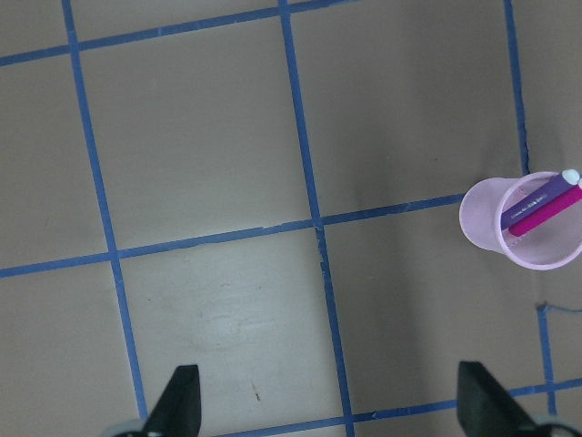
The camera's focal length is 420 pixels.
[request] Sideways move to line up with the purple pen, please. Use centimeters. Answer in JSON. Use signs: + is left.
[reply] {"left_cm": -23.1}
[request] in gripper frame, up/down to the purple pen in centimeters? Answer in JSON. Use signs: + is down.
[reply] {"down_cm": -7.0}
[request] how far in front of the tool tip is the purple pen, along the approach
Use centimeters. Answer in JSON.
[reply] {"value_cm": 22.6}
